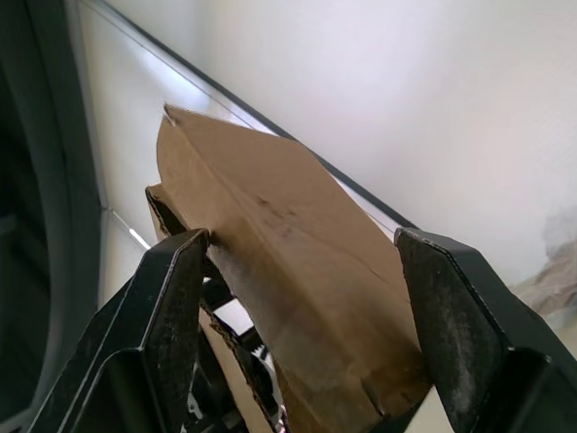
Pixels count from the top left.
**Question:** depth from camera for the spot at pixel [211, 100]
Report lengths in cm.
**Answer:** 104.8 cm

**Question:** How far away does the spot at pixel [278, 208] sit from the point where this was shot, in cm?
**Answer:** 10.8 cm

**Question:** the depth at the spot at pixel [154, 293], in cm?
**Answer:** 6.9 cm

**Question:** How far into the scene is the spot at pixel [561, 113], counting from the camera, in cm?
**Answer:** 58.8 cm

**Question:** Is the camera closer to the spot at pixel [261, 108] than to the spot at pixel [349, 262]? (Y/N)
**Answer:** N

**Question:** From the viewpoint of this shot, is the spot at pixel [335, 286] under 20 cm away? (Y/N)
**Answer:** Y

**Question:** How much is the distance from the spot at pixel [211, 100] to the spot at pixel [154, 293], in cm?
**Answer:** 105.2 cm

